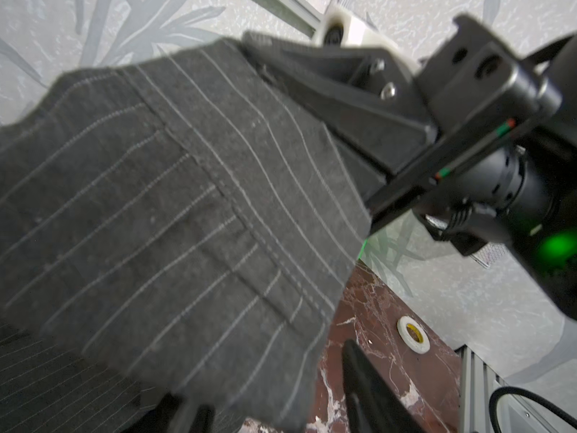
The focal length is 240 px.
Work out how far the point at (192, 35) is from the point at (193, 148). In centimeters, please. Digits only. 50.2
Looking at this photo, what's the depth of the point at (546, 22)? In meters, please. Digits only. 0.443
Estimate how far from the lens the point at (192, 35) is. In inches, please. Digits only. 17.6
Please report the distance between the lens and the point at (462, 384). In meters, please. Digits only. 0.501
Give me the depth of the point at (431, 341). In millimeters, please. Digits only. 553
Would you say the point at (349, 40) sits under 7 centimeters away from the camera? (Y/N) N
